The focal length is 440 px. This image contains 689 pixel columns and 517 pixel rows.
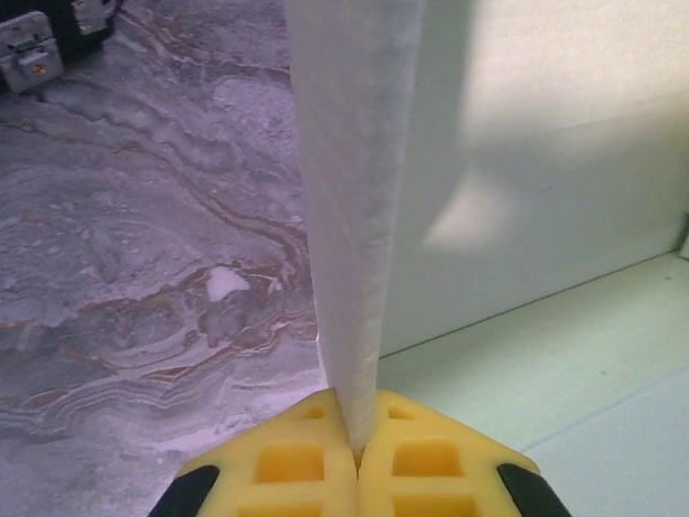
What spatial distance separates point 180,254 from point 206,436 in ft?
0.30

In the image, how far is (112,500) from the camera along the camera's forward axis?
192 mm

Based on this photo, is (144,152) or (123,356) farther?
(144,152)

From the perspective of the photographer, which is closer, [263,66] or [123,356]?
[123,356]

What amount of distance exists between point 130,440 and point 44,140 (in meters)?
0.16

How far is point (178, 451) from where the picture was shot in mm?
206

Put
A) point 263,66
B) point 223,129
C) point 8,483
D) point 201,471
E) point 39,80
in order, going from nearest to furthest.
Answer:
1. point 201,471
2. point 8,483
3. point 39,80
4. point 223,129
5. point 263,66

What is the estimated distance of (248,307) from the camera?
0.780 feet

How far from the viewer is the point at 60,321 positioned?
20.5cm

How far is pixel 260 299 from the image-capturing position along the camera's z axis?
0.792 ft

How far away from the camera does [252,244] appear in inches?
9.78

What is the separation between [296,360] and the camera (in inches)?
9.40

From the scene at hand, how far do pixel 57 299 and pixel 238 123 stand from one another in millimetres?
138

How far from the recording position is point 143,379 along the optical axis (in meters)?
0.21

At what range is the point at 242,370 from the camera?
0.23 m

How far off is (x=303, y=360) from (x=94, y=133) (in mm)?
166

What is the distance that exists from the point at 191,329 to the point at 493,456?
0.19 m

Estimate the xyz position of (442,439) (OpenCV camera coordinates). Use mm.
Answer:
(16, 29, 70)

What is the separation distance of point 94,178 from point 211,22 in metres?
0.13

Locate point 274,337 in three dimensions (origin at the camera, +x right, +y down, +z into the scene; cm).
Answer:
(-3.8, 4.3, 23.8)

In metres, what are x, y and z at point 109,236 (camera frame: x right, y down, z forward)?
(-0.120, -0.011, 0.222)

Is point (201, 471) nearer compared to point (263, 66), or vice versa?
point (201, 471)

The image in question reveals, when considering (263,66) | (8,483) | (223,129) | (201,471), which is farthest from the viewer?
(263,66)
